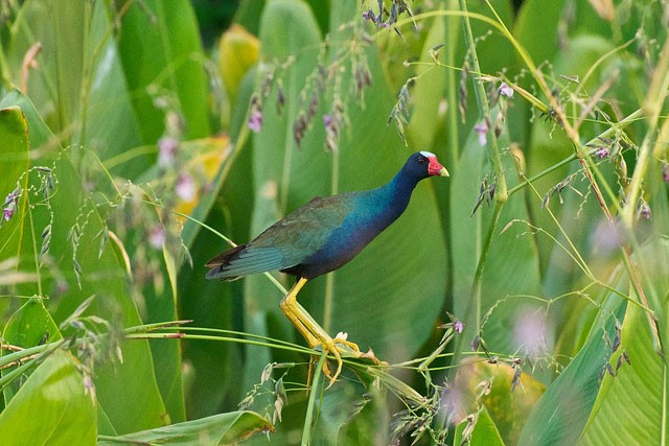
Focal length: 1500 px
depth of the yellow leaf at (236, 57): 246.3 cm
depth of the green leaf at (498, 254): 172.2 cm
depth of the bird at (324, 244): 153.7 cm
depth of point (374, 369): 140.0 cm
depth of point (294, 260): 153.3 cm
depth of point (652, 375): 139.5 cm
